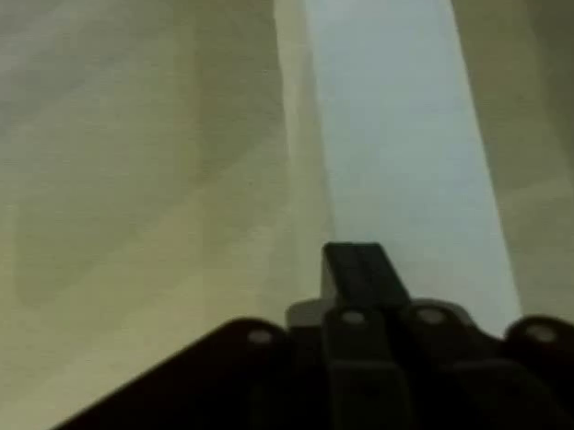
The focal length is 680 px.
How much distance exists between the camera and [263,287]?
41.6 centimetres

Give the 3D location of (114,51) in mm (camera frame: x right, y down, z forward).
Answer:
(-123, -117, 471)

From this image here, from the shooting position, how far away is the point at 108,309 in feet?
1.344

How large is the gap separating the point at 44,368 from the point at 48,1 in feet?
0.871

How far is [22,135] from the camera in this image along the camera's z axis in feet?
1.467

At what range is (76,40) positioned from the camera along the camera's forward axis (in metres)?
0.473

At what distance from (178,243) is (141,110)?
0.329 feet

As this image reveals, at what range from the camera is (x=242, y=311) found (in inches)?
16.20

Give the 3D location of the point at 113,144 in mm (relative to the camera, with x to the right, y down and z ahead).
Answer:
(-117, -48, 447)

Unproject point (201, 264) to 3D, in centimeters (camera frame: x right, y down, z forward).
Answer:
(-5.4, 3.1, 42.1)

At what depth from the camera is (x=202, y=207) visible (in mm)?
433

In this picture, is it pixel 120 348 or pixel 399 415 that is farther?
pixel 120 348

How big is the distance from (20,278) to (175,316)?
0.334ft

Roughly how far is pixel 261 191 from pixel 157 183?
69 millimetres

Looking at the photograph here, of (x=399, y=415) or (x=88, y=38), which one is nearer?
(x=399, y=415)

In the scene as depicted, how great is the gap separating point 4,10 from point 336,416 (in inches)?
18.71

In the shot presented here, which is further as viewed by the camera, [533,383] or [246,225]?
[246,225]

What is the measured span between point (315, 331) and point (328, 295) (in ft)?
0.066

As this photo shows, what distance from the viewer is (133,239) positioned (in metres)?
0.425

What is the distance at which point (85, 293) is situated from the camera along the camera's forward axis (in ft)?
1.353

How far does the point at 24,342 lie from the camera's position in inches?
15.82
